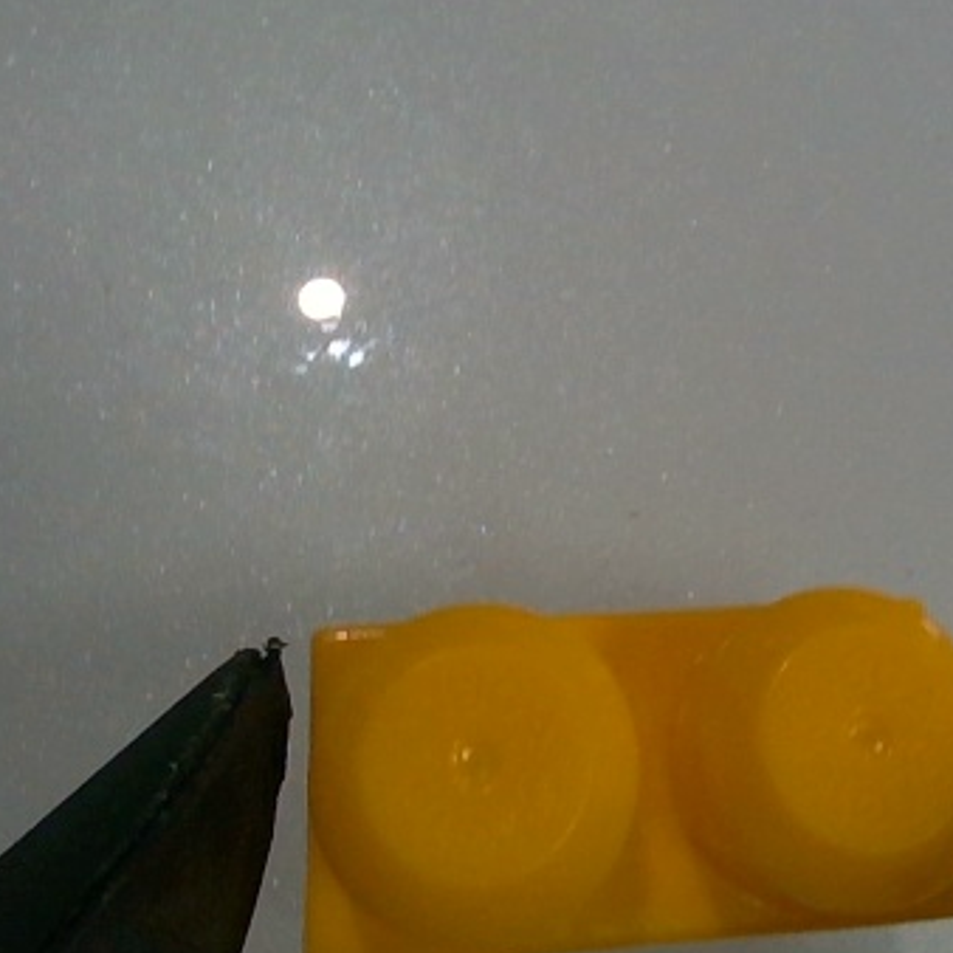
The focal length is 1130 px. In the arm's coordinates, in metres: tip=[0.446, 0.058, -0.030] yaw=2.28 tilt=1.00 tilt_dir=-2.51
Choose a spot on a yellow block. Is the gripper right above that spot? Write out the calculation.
Yellow block: at (652, 782)
Going straight down, the gripper lands at: (710, 631)
Offset right in the image: about -0.005 m
Offset up in the image: about -0.014 m
Image right, in the arm's axes = (cos(yaw), sin(yaw)) = (cos(2.28), sin(2.28)) = (-0.651, 0.759)
Image up, in the arm's axes = (-sin(yaw), cos(yaw)) = (-0.759, -0.651)
Move = offset right * image right + offset up * image up = -0.005 * (-0.651, 0.759) + (-0.014) * (-0.759, -0.651) = (0.014, 0.005) m
New position = tip + move = (0.446, 0.058) + (0.014, 0.005) = (0.460, 0.063) m
Distance to move = sqrt(0.014^2 + 0.005^2) = 0.015 m
Lined up (within 0.02 m)? 0.015 < 0.02, so yes
